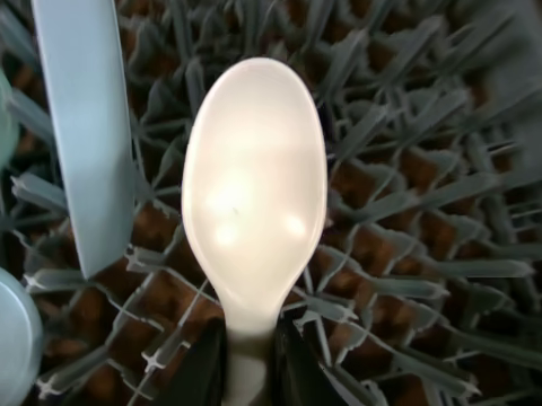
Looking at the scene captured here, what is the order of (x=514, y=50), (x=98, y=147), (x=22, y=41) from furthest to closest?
(x=514, y=50) > (x=22, y=41) > (x=98, y=147)

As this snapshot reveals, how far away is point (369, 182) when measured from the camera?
293 mm

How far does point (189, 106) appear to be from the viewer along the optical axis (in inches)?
11.44

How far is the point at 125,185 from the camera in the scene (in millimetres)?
129

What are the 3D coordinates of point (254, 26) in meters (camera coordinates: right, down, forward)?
(-0.014, -0.148, 0.304)

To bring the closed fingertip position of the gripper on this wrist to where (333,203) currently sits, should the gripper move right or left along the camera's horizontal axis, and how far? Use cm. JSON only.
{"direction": "right", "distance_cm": 5.4}

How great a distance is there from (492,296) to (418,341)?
62 mm

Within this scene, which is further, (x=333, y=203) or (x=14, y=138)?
(x=333, y=203)

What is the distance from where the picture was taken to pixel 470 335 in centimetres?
27.2

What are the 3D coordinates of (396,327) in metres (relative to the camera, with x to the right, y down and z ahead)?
(0.095, 0.094, 0.283)

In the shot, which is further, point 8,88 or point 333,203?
point 333,203

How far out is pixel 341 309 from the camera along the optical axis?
0.20 meters

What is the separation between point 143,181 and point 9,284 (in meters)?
0.11

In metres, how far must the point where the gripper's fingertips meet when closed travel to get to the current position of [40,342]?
0.17

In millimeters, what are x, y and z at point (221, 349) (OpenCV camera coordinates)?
(-11, 32, 81)

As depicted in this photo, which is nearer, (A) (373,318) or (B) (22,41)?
(B) (22,41)

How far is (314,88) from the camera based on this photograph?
0.993 feet

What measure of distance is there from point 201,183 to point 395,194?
0.666 feet

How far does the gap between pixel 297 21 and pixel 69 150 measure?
0.26 meters

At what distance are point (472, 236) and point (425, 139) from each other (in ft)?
0.27

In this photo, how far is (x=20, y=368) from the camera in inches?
7.33

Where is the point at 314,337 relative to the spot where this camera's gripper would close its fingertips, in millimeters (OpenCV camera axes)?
(38, 64, 177)

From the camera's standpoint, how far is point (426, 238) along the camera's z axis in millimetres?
292

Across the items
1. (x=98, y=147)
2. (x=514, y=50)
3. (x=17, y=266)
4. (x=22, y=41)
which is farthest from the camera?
(x=514, y=50)

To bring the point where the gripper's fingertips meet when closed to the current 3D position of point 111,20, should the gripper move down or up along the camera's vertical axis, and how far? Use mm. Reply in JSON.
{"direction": "up", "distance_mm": 89}

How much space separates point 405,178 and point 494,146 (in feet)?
0.25

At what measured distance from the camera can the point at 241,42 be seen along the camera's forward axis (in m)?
0.31
